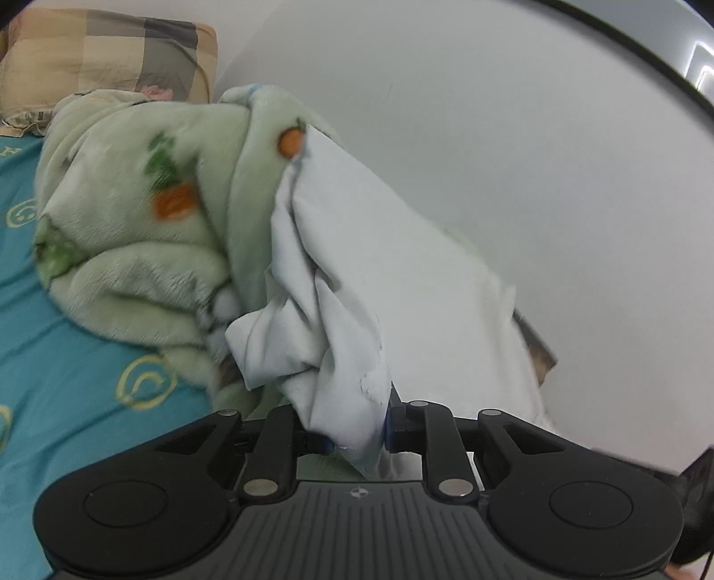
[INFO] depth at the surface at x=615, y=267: 373 millimeters.
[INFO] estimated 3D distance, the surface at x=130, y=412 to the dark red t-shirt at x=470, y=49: Not in frame.
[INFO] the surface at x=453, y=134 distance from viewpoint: 491 millimeters.
